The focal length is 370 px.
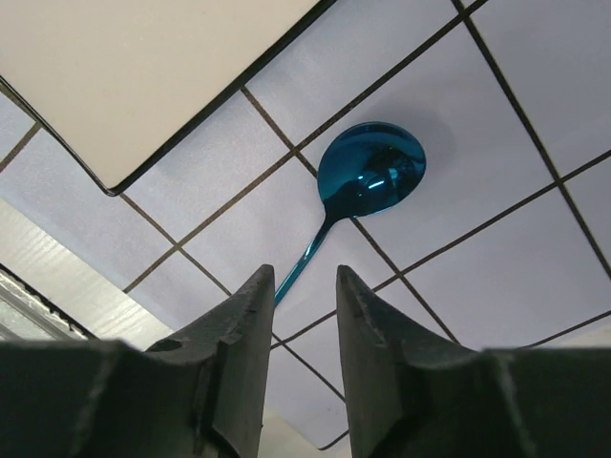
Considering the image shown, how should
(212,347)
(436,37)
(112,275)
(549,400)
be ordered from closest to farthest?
1. (549,400)
2. (212,347)
3. (436,37)
4. (112,275)

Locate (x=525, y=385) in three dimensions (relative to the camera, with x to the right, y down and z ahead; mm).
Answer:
(18, 13, 31)

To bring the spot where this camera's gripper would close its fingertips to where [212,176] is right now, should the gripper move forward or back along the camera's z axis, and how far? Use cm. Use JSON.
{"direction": "forward", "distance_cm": 2.5}

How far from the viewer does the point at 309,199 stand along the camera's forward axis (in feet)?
0.576

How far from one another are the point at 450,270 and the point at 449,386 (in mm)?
159

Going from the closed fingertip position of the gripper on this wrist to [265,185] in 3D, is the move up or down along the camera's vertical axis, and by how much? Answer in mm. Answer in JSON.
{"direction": "up", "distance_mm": 37}

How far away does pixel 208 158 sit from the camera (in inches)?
6.70

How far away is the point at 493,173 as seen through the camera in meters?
0.162

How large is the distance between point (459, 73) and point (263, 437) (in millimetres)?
260

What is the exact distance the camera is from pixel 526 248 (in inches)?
7.02

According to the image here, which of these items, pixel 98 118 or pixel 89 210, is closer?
pixel 98 118

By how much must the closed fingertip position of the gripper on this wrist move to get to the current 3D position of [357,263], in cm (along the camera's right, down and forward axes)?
(2.7, 0.1, 4.1)

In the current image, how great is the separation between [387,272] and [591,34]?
12.6cm

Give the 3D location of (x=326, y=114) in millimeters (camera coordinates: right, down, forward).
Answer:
(8, -48, 156)

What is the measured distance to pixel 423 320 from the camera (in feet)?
0.671

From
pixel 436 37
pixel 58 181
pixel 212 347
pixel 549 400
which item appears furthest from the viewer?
pixel 58 181

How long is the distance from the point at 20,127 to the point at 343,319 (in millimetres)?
171

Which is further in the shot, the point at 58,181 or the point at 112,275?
the point at 112,275

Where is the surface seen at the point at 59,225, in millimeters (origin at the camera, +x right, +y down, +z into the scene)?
(-129, -2, 191)

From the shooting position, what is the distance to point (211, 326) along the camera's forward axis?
85 millimetres

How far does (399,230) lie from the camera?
180 millimetres

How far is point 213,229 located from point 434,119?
0.115 meters

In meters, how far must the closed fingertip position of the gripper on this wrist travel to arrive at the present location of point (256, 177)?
0.052

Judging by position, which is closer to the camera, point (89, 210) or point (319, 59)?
point (319, 59)

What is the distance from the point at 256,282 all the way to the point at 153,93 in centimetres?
8.7

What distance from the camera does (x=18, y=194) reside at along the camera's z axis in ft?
0.611

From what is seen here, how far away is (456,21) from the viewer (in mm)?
136
